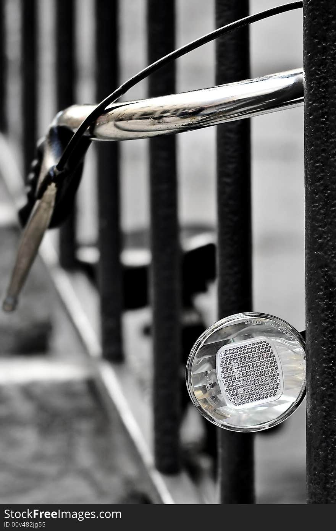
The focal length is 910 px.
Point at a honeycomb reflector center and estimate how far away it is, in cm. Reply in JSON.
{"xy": [249, 373], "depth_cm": 56.4}
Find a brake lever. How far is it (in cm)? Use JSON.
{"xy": [30, 245], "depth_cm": 67.3}
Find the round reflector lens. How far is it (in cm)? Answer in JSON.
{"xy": [247, 371], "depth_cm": 56.4}
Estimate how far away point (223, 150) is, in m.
0.731
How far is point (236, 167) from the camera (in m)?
0.726
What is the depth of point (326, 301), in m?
0.515
